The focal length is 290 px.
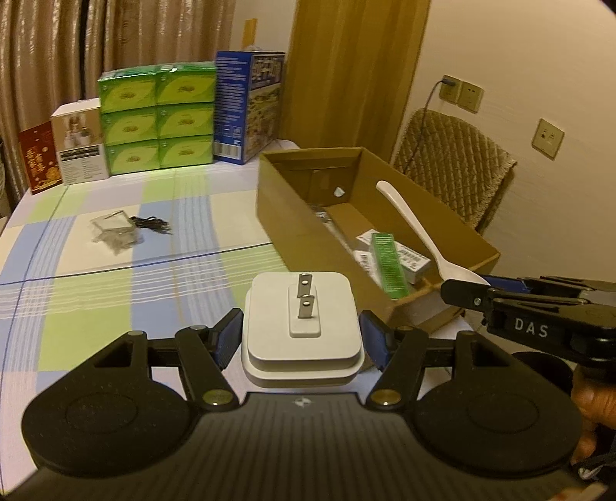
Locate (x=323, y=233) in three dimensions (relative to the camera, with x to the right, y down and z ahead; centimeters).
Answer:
(2.2, -1.2, 31.1)

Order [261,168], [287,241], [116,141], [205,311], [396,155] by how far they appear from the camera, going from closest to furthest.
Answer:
1. [205,311]
2. [287,241]
3. [261,168]
4. [116,141]
5. [396,155]

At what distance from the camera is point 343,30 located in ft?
2.256

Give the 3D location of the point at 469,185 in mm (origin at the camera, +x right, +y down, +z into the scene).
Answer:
(496, -174, 742)

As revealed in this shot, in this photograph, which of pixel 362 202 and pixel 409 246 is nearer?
pixel 409 246

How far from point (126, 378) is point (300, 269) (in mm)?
334

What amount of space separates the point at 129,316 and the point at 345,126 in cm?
87.0

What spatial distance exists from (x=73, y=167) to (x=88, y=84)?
0.954 metres

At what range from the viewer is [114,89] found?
0.443 m

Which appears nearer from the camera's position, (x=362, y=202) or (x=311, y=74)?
(x=362, y=202)

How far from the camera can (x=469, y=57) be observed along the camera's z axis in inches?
26.28

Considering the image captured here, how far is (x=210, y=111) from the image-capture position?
0.578m

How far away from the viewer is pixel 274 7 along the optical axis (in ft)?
2.315

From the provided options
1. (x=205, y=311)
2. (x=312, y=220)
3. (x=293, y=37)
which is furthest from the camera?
(x=293, y=37)

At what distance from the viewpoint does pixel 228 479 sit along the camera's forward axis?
36mm

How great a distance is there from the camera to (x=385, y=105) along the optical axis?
94.0cm

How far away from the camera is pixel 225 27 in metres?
1.183

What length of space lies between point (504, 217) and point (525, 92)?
0.392m

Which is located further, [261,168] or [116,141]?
[116,141]

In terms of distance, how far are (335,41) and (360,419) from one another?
3.026ft

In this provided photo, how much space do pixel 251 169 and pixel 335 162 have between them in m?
0.242

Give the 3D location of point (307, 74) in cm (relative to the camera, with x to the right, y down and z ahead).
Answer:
(1.4, -50.2, 74.6)

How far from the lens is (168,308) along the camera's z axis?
1.138ft
